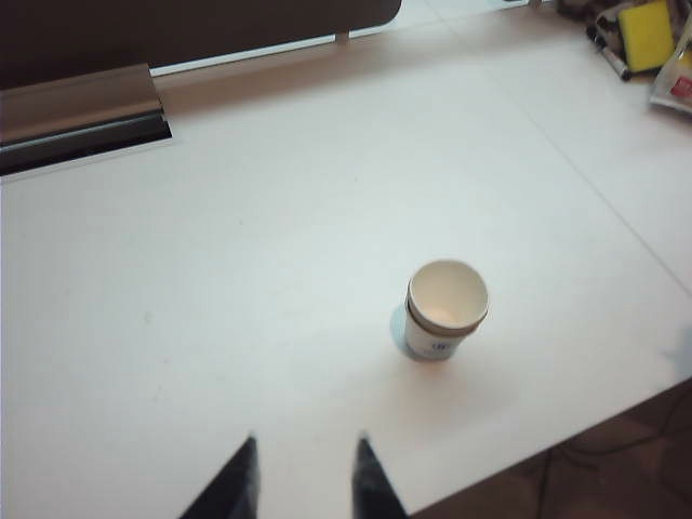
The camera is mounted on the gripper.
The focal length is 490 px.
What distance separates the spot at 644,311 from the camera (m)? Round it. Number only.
0.57
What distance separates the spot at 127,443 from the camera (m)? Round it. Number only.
0.46
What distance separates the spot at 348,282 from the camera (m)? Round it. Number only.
0.58
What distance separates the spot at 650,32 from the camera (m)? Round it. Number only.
0.81
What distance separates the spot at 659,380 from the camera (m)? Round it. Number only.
0.53
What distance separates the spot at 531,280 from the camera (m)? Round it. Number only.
0.59
